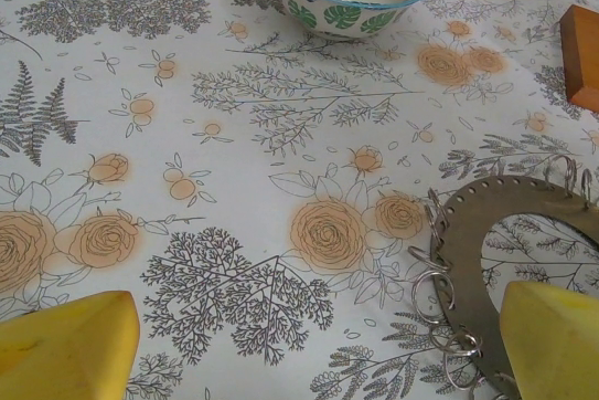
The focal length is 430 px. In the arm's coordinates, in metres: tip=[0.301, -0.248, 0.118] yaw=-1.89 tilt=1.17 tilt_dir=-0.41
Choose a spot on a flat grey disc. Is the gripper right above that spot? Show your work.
Flat grey disc: at (459, 227)
Where the gripper would land: (263, 398)
Error right in the image: about 0.101 m
Error up in the image: about 0.084 m
Image right, in the arm's axes = (cos(yaw), sin(yaw)) = (cos(-1.89), sin(-1.89)) = (-0.314, -0.949)
Image up, in the arm's axes = (-sin(yaw), cos(yaw)) = (0.949, -0.314)
Move = error right * image right + error up * image up = 0.101 * (-0.314, -0.949) + 0.084 * (0.949, -0.314) = (0.048, -0.122) m
Goal = tip + move = (0.301, -0.248) + (0.048, -0.122) = (0.349, -0.370) m
Distance to move = sqrt(0.048^2 + (-0.122)^2) = 0.131 m
Lined up (within 0.02 m)? 0.131 >= 0.02, so no
